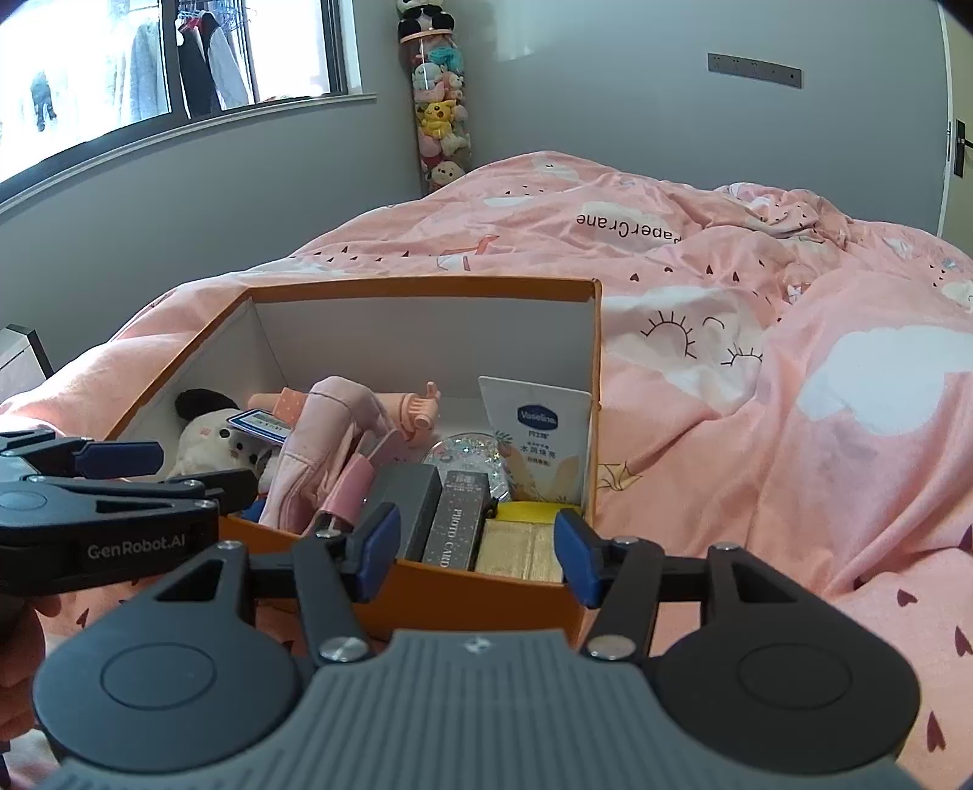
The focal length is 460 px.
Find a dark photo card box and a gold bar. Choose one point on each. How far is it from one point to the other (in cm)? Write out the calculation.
Dark photo card box: pixel (459, 517), depth ≈ 22.8 cm
Gold bar: pixel (520, 550), depth ≈ 21.3 cm
Gap across the image ≈ 3.3 cm
Depth gap = 22.8 - 21.3 = 1.5 cm
Distance = √(gap across the image² + depth gap²) = √(3.3² + 1.5²) = 3.6 cm
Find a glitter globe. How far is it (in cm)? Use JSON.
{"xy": [468, 456], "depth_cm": 32.6}
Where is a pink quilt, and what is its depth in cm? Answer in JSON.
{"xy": [760, 341], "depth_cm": 39.1}
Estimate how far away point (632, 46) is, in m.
1.465
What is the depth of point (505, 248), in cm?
63.9
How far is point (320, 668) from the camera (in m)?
0.050
